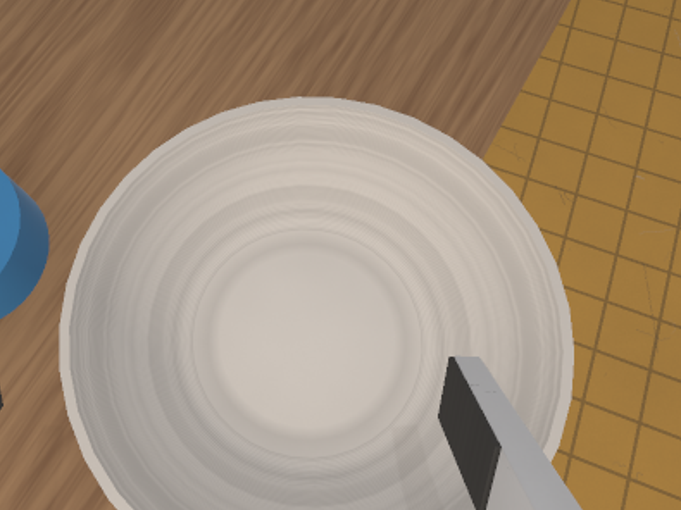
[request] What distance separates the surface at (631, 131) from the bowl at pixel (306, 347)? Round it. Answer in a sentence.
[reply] It's about 6in.
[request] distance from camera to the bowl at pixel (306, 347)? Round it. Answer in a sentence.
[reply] It's 8in away.
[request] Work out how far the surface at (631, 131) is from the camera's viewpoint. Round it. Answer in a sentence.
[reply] The depth is 10in.
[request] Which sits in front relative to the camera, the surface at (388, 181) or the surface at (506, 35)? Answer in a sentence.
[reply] I'd say the surface at (388, 181).
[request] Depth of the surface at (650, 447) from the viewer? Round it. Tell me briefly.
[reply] Somewhere near 8in.
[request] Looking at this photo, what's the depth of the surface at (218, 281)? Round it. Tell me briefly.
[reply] 8in or so.
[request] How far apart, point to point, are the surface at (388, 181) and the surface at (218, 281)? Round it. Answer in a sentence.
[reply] It's about 3in.
